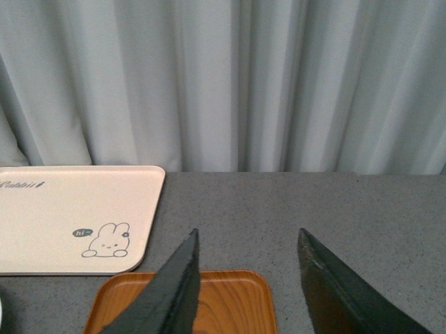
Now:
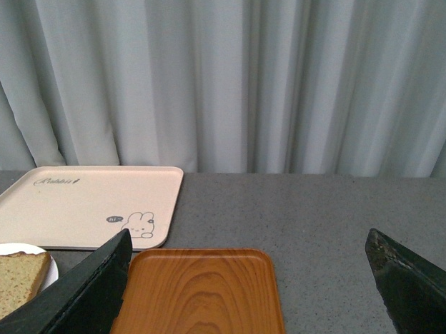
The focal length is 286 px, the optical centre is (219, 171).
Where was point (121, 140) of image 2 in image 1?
[92, 136]
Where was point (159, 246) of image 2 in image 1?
[134, 268]
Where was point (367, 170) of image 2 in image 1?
[372, 167]
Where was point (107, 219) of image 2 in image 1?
[74, 233]
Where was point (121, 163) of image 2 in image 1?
[93, 161]
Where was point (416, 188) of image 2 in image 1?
[426, 188]
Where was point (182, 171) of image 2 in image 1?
[164, 171]
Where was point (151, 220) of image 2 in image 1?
[126, 234]
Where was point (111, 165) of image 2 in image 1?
[80, 165]
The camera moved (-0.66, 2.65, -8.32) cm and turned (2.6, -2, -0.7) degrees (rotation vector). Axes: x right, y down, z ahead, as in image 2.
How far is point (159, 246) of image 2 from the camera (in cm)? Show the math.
In image 1: (134, 268)
Lens distortion: small
With the camera's turn undone = (134, 268) rotated by (-2.6, 2, 0.7) degrees = (142, 281)
Disparity in y = 281 − 246 = 35 px
Pixels from centre = 281 − 171 = 110 px
Depth = (focal length × move down − pixels from centre × move ahead) ÷ disparity = (286 × 2.65 − 110 × (-8.32)) ÷ 35 = (757.9 − (-915.2)) ÷ 35 = 1673.1 ÷ 35 = 47.8 cm
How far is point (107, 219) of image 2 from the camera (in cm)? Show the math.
In image 1: (74, 233)
Lens distortion: small
With the camera's turn undone = (74, 233) rotated by (-2.6, 2, 0.7) degrees = (84, 244)
Disparity in y = 244 − 219 = 25 px
Pixels from centre = 244 − 171 = 73 px
Depth = (focal length × move down − pixels from centre × move ahead) ÷ disparity = (286 × 2.65 − 73 × (-8.32)) ÷ 25 = (757.9 − (-607.36)) ÷ 25 = 1365.26 ÷ 25 = 54.6 cm
